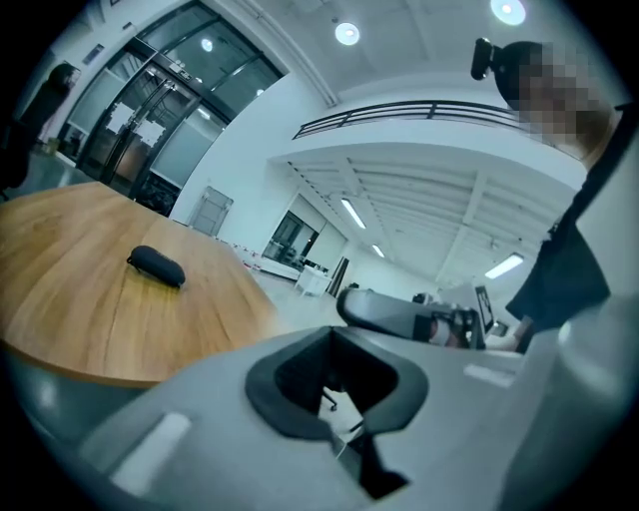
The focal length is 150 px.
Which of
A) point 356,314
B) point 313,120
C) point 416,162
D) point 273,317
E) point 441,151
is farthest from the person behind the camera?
point 313,120

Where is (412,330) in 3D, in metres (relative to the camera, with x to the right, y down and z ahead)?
(0.059, 0.053, 0.089)

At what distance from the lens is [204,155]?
2.001 meters

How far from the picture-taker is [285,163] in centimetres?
304.3

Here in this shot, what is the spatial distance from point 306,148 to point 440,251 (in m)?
3.223

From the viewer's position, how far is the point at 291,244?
448.0 centimetres

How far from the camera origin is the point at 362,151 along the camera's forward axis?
1.538m

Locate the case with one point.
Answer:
[156,266]

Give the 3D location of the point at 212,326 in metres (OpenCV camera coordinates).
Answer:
(-0.273, 0.177, 0.290)

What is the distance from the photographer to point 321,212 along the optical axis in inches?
171.80

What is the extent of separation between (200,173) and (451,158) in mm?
3651

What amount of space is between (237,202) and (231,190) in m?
0.269

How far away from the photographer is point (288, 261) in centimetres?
457.6

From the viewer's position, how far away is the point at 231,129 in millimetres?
2079

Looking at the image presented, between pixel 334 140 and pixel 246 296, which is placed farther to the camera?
pixel 334 140

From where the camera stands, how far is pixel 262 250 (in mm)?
3506

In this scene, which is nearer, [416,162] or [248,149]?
[416,162]

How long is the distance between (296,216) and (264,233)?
1.193 metres
